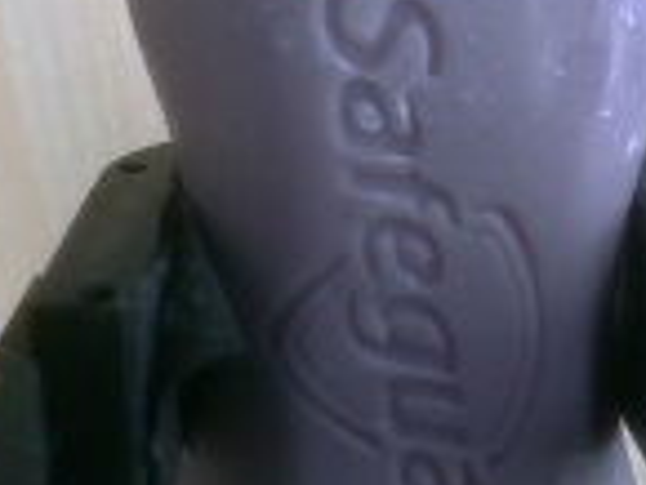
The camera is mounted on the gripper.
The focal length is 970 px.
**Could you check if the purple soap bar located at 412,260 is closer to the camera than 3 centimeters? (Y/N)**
N.

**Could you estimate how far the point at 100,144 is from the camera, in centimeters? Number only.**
18.7

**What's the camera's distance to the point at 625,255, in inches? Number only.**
3.3

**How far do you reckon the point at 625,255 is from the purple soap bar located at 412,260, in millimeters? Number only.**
21

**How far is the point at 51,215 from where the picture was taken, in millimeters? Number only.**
178

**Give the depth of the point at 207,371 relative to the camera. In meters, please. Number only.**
0.082

